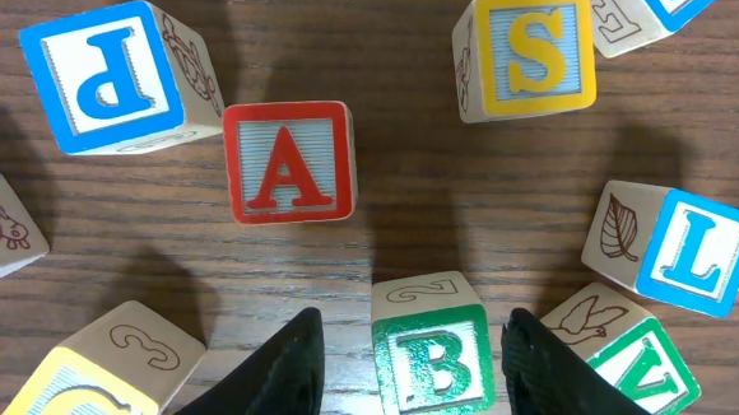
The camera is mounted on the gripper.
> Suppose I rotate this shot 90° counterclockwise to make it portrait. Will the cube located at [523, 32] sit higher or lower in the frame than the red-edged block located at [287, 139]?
higher
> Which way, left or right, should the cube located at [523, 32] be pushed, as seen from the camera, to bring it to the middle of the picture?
left
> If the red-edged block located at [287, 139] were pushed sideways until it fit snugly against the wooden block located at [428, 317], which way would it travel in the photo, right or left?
right
